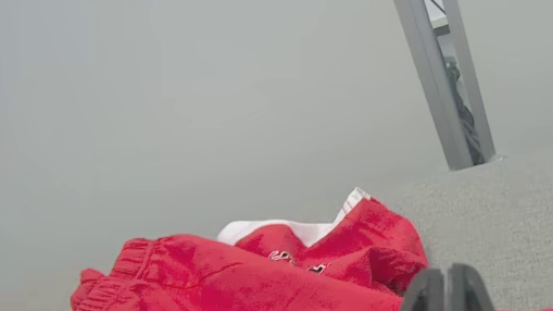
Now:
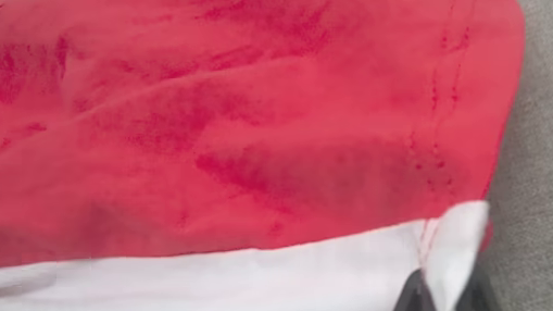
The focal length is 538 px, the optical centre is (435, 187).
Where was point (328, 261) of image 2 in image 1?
out of view
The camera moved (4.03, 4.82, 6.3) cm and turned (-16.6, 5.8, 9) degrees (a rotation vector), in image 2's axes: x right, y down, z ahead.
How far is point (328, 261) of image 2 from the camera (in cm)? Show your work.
Same point in image 1: out of view, so can't triangulate
Depth ≈ 11.9 cm
